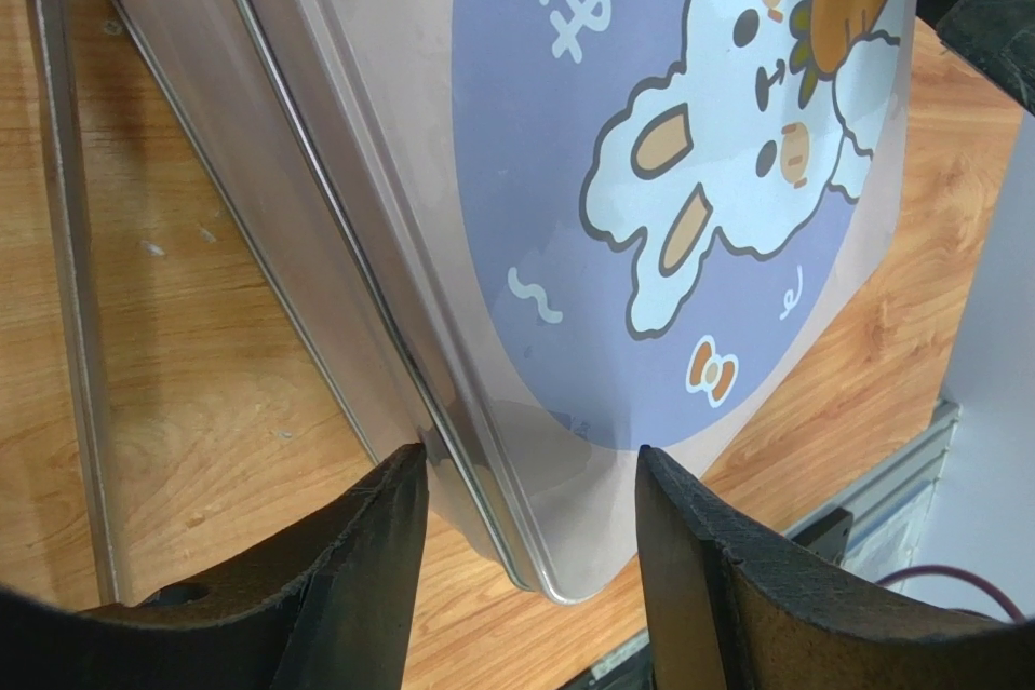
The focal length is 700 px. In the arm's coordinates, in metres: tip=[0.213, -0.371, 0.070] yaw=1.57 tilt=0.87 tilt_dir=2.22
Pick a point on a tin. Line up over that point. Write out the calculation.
Tin: pixel (548, 386)
Where the gripper would land: (531, 465)
Error right in the picture ≈ -0.006 m, after correcting for the viewing angle (in raw pixels, the point is right of the landing spot)
Error up in the picture ≈ 0.024 m
Picture right, in the arm's axes = (cos(yaw), sin(yaw)) = (cos(1.57), sin(1.57)) = (0.001, 1.000)
Picture up, in the arm's axes = (-sin(yaw), cos(yaw)) = (-1.000, 0.001)
Move = error right * picture right + error up * picture up = -0.006 * (0.001, 1.000) + 0.024 * (-1.000, 0.001) = (-0.024, -0.006) m
Target = tip + move = (0.213, -0.371) + (-0.024, -0.006) = (0.189, -0.377) m
Length of the move = sqrt((-0.024)^2 + (-0.006)^2) = 0.025 m
Lined up before the move (within 0.02 m)? 0.025 >= 0.02, so no
